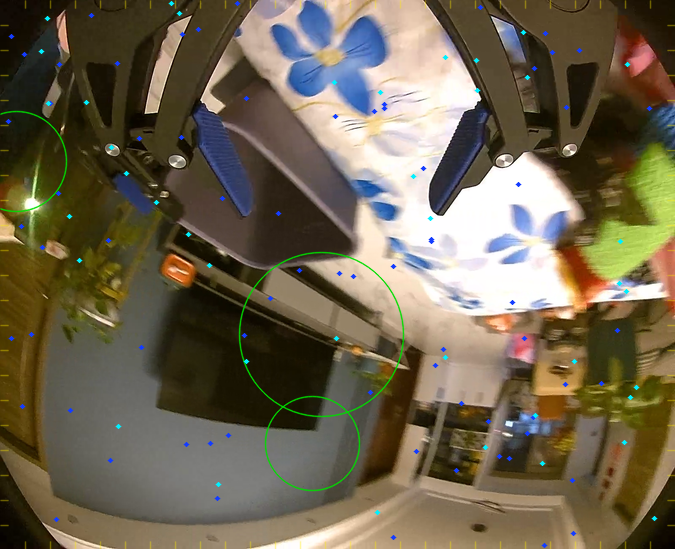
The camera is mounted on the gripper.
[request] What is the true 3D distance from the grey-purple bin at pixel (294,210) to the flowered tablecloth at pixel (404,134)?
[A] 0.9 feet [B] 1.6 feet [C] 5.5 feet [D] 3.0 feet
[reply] A
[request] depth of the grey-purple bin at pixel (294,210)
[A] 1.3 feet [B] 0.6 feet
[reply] A
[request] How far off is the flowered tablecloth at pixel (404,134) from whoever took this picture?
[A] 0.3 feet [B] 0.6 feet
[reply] B
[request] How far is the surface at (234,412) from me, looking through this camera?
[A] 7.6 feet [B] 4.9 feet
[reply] B
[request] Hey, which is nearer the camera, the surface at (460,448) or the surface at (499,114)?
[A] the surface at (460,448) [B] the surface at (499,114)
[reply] B
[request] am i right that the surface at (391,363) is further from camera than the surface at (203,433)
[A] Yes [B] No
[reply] A
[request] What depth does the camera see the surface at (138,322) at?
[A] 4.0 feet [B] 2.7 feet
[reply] A
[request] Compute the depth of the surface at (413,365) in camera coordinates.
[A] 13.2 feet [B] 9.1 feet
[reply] A
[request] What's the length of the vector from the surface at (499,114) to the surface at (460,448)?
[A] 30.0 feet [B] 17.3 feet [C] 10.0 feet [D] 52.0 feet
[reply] B
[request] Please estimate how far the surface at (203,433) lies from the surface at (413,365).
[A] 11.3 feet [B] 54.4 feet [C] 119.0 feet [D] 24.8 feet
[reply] A
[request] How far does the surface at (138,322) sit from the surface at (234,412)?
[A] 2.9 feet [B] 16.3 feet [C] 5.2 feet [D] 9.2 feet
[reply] A
